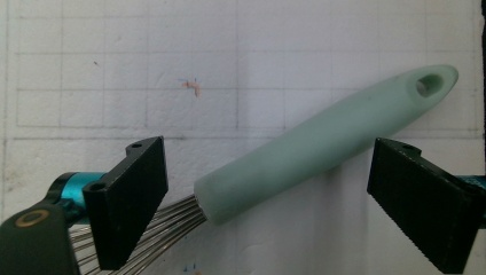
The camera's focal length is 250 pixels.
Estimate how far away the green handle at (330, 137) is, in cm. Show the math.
Actual span ~ 13.2 cm
Edges: (201, 209), (454, 68)
Apparent span = sqrt((454 - 201)**2 + (209 - 68)**2) = 290 px
Distance = focal length * actual span / apparent span = 250 * 13.2 / 290 = 11.4 cm
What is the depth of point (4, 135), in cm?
13.3
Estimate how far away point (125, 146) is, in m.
0.130
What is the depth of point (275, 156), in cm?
10.8
